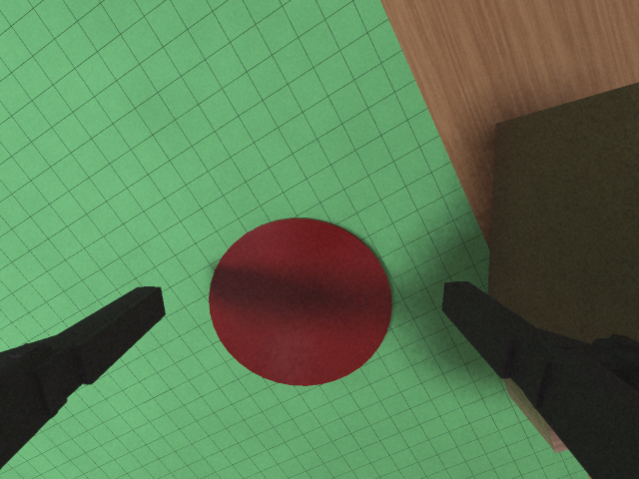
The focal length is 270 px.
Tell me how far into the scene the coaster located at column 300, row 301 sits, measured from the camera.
13.9 centimetres
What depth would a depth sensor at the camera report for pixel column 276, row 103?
12.1 centimetres
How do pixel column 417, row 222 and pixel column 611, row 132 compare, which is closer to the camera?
pixel column 611, row 132
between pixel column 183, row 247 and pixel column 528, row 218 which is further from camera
pixel column 183, row 247
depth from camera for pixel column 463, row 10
11.2 centimetres
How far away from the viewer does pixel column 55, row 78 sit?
12.1 centimetres
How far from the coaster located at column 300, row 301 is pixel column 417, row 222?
7.1 centimetres
